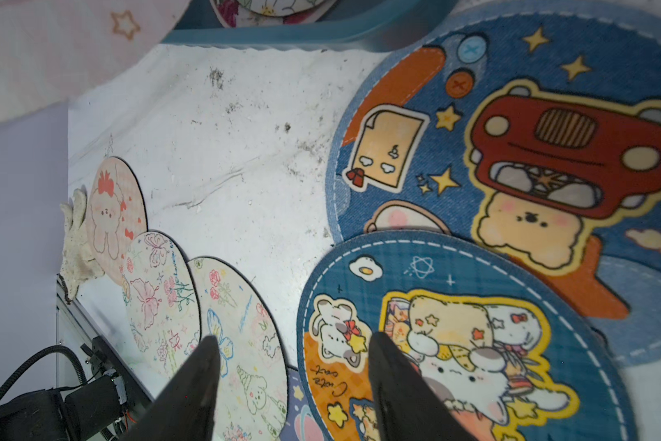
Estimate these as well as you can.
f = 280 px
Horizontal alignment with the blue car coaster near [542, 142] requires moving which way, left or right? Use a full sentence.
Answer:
Relative to the end effector, the blue car coaster near [542, 142] falls on the right.
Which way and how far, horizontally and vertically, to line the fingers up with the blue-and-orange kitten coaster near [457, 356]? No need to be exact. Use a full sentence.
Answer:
For a straight-on approach to the blue-and-orange kitten coaster near [457, 356], shift the end effector 10cm right and 7cm down.
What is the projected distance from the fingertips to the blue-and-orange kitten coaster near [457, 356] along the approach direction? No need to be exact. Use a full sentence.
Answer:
The along-axis distance from the fingertips to the blue-and-orange kitten coaster near [457, 356] works out to 5cm.
